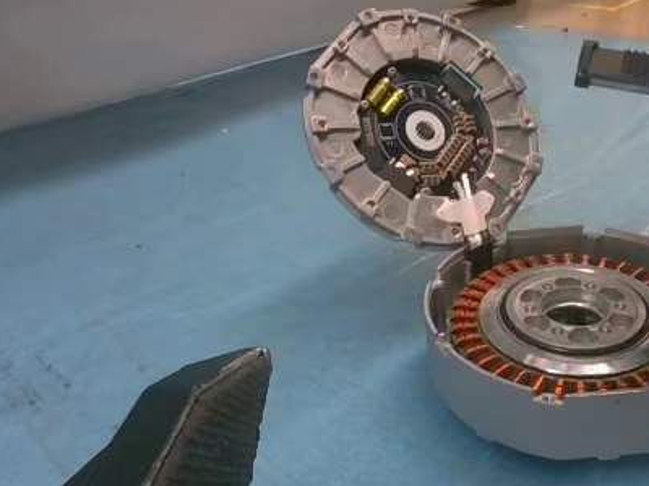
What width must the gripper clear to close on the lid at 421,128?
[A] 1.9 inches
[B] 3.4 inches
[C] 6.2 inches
B
